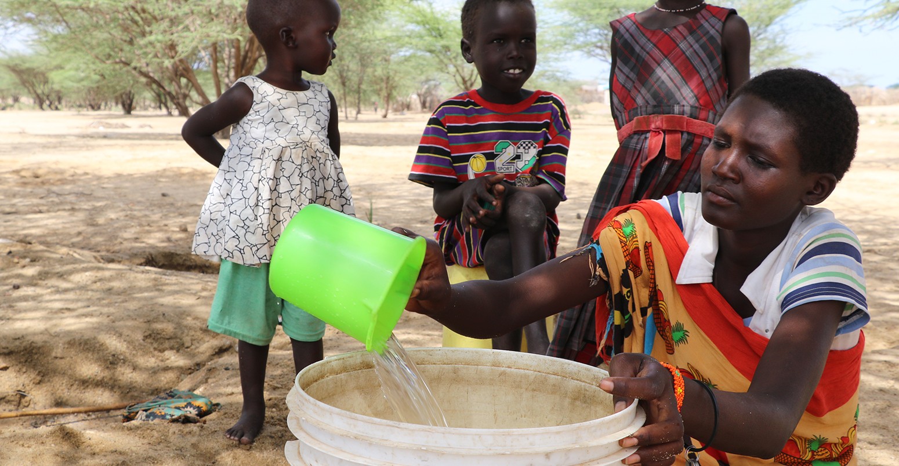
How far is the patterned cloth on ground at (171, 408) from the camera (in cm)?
231.2
